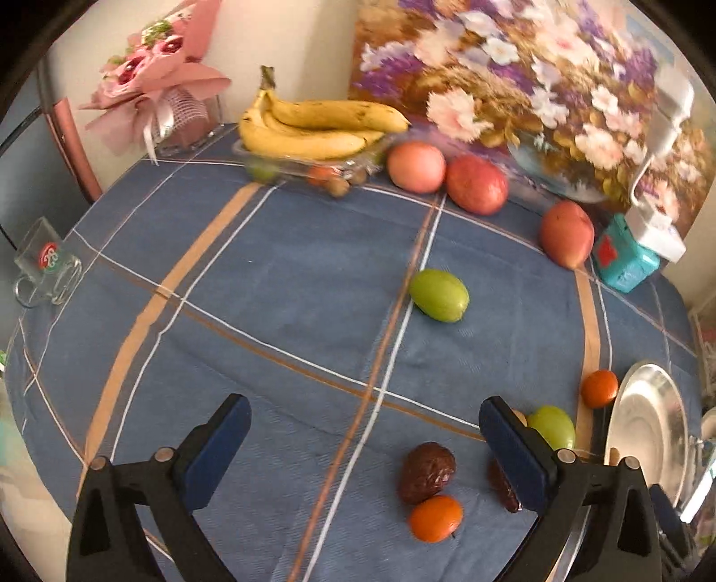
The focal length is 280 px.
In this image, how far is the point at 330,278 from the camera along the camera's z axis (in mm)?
238

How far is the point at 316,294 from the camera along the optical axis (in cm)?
23.0

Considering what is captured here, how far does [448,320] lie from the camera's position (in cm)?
21.3

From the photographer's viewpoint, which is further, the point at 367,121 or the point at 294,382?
the point at 367,121

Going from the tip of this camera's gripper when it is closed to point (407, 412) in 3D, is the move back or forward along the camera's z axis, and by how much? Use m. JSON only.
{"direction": "forward", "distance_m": 0.057}

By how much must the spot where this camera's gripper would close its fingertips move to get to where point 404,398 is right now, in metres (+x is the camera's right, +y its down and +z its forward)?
(0.031, 0.027, 0.062)

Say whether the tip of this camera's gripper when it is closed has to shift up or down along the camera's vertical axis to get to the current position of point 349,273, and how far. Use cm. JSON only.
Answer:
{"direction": "up", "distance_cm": 7.1}

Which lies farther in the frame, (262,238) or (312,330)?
(262,238)

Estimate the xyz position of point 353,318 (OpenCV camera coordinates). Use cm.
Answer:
(-0.7, 0.3, 22.1)

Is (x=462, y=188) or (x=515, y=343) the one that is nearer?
(x=515, y=343)

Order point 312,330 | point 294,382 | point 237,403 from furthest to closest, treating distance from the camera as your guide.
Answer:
point 312,330 → point 294,382 → point 237,403

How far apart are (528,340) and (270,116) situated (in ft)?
1.278

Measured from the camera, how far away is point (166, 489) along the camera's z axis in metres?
0.046

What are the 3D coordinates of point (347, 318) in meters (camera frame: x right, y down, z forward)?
(-0.011, 0.003, 0.221)

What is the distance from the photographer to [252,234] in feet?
0.859

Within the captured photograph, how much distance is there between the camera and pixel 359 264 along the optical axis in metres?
0.247

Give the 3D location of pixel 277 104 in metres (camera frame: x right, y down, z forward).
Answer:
(-0.105, -0.261, 0.256)

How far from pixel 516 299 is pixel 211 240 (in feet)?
1.044

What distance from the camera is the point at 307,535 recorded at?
0.139 meters

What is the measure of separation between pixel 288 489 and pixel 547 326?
0.863 ft

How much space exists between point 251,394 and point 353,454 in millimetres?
86

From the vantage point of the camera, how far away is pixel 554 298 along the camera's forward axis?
9.41 inches

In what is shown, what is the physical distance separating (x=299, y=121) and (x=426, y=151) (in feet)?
0.507

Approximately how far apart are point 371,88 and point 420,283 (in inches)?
10.97

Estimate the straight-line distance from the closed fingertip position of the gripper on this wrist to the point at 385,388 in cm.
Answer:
7.0

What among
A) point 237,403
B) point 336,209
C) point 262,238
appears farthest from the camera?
point 336,209

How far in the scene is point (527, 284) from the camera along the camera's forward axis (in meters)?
0.246
